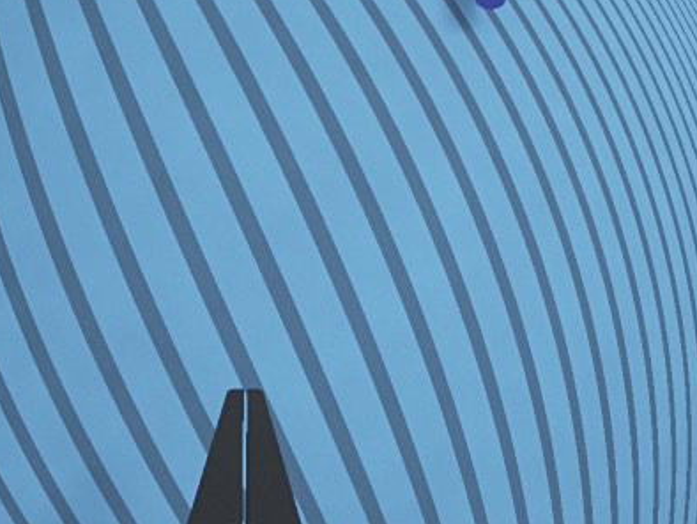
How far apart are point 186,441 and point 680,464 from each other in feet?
1.37

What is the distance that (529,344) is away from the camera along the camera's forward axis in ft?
0.79

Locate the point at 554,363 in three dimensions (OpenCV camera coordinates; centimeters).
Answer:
(12.9, 5.8, 24.6)

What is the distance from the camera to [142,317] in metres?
0.18

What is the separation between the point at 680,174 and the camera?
1.016 feet

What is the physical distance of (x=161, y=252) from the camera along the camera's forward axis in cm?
18.4

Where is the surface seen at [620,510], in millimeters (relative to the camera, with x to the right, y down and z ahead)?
(230, 184, 269)

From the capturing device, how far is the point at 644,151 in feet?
0.96

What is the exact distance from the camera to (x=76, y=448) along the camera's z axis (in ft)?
0.54

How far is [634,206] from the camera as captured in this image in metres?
0.28

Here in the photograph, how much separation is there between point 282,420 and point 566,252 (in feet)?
0.64

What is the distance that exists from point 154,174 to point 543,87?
245mm

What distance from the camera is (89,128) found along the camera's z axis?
0.18 metres

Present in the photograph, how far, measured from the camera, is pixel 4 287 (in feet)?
0.52

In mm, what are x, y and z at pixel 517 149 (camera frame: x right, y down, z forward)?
(103, -67, 248)

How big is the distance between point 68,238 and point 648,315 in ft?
1.23
